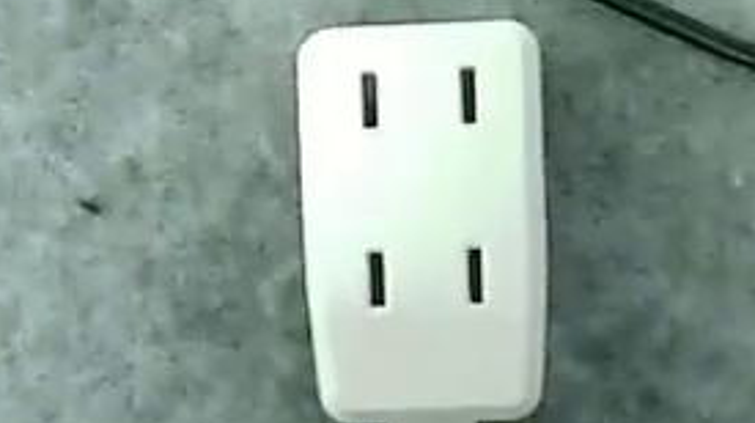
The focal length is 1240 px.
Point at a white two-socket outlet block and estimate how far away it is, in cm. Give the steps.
Pixel: (421, 113)
Edges: (307, 254), (545, 244)
Size in the image = √((545 − 307)² + (254 − 244)²) = 238 px
Actual size ≈ 2.9 cm
Distance from the camera = focal length × actual size ÷ size in the image = 1240 × 2.9 ÷ 238 = 15.1 cm
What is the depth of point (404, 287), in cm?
15.1
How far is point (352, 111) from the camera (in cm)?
15.0
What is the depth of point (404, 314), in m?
0.151
